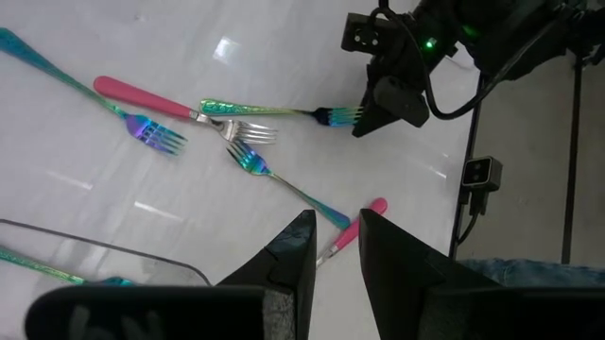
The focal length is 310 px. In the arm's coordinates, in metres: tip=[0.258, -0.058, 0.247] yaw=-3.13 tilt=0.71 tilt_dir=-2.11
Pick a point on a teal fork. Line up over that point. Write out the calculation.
Teal fork: at (55, 273)
Going straight down, the gripper lands at: (220, 240)
Offset right in the picture ≈ -0.142 m
Offset up in the picture ≈ -0.030 m
Picture right, in the arm's axes = (cos(yaw), sin(yaw)) = (cos(-3.13), sin(-3.13)) = (-1.000, -0.012)
Picture up, in the arm's axes = (-sin(yaw), cos(yaw)) = (0.012, -1.000)
Move = offset right × picture right + offset up × picture up = -0.142 × (-1.000, -0.012) + (-0.030) × (0.012, -1.000) = (0.142, 0.032) m
Target = tip + move = (0.258, -0.058) + (0.142, 0.032) = (0.400, -0.026) m
Distance to move = √(0.142² + 0.032²) = 0.146 m
Lined up already (within 0.02 m)? 0.146 ≥ 0.02, so no
